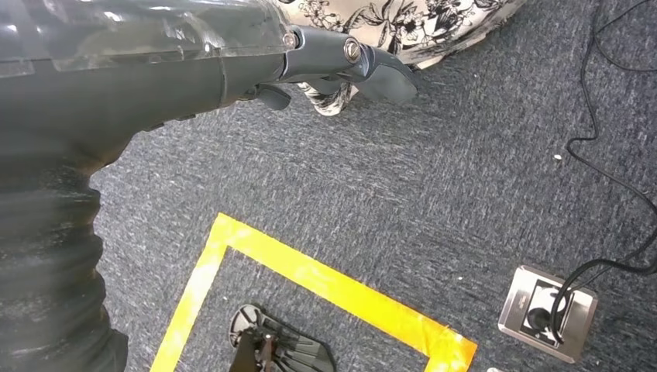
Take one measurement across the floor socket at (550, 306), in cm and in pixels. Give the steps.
Physical size ≈ 11.2 cm
Endpoints: (535, 346), (561, 279)
Size in pixels = √((561 − 535)² + (346 − 279)²) = 72 px
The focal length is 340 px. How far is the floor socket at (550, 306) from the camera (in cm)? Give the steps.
Depth = focal length × physical size ÷ size in pixels = 340 × 11.2 ÷ 72 = 52.9 cm
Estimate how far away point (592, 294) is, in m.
0.507
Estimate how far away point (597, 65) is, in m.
0.577
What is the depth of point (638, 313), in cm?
48.9
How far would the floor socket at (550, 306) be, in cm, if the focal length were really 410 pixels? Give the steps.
Depth = focal length × physical size ÷ size in pixels = 410 × 11.2 ÷ 72 = 63.8 cm
